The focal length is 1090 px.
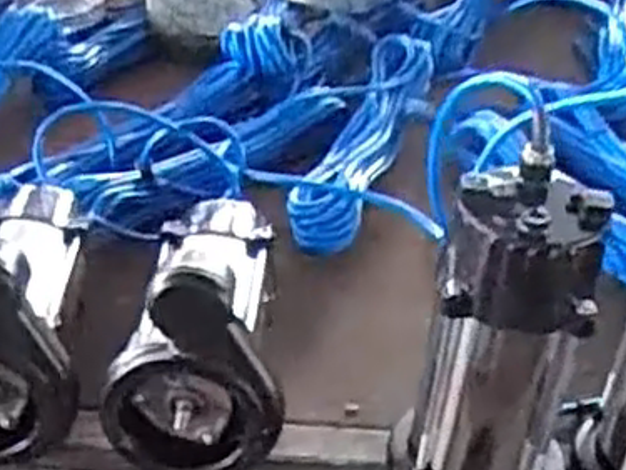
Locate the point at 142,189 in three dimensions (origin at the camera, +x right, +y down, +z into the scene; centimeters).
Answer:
(-15.6, -4.2, 99.9)

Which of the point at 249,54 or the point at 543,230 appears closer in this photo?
the point at 543,230

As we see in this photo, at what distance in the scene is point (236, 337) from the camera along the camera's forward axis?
69.9cm

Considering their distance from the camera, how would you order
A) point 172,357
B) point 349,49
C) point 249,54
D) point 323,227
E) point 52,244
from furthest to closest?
1. point 349,49
2. point 249,54
3. point 323,227
4. point 52,244
5. point 172,357

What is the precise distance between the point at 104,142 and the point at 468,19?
54.1 cm

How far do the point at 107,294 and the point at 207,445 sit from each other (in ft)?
0.853

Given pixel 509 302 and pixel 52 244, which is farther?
pixel 52 244

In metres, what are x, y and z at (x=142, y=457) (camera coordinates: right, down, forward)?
(-0.119, 0.155, 0.752)

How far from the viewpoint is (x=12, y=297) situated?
0.697 m

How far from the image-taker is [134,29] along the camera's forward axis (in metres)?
1.317

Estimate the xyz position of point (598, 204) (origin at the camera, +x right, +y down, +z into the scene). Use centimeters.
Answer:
(16.4, -1.7, 64.5)

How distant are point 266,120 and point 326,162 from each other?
0.118 metres

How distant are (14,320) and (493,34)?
2.821ft

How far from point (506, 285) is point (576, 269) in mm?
40

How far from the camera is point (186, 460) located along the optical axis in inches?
29.67

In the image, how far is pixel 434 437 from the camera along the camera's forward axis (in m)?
0.711

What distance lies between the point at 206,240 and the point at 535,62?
26.78 inches

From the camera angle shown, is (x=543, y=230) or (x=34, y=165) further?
(x=34, y=165)

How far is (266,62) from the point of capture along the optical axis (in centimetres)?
118.1

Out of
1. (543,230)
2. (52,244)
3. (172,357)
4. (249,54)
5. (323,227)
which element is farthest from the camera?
(249,54)

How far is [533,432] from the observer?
0.716m

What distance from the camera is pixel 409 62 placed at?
1.213 meters

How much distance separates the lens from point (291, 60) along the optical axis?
1.208m
